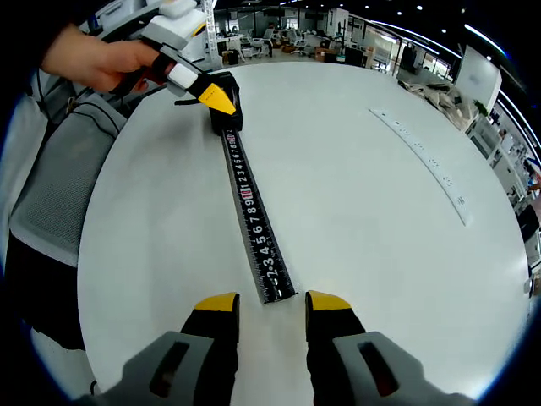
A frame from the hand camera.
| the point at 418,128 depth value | 289 mm |
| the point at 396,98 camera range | 385 mm |
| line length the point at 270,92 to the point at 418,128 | 356 mm |
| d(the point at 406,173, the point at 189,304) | 310 mm |
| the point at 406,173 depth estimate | 207 mm |
